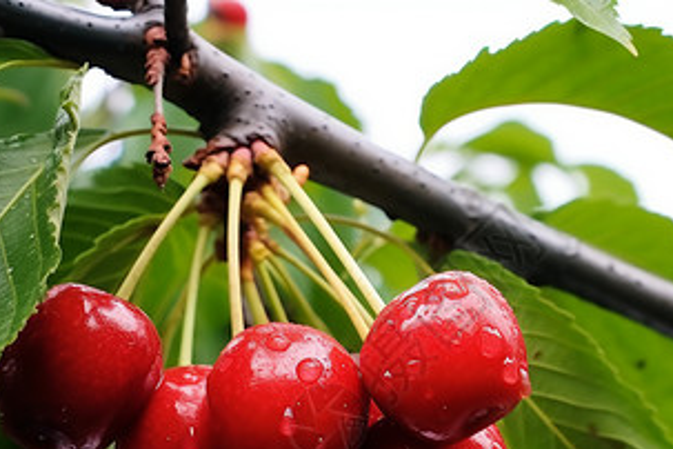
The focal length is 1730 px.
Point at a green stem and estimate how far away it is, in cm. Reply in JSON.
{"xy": [323, 230], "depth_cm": 23.9}
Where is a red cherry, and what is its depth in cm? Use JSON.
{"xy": [76, 372], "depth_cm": 22.5}
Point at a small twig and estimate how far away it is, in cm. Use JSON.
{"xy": [158, 103], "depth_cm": 23.5}
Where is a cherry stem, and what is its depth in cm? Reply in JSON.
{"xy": [234, 232], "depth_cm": 23.8}
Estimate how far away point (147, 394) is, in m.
0.234
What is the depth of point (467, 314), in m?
0.219
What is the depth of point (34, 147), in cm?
24.1
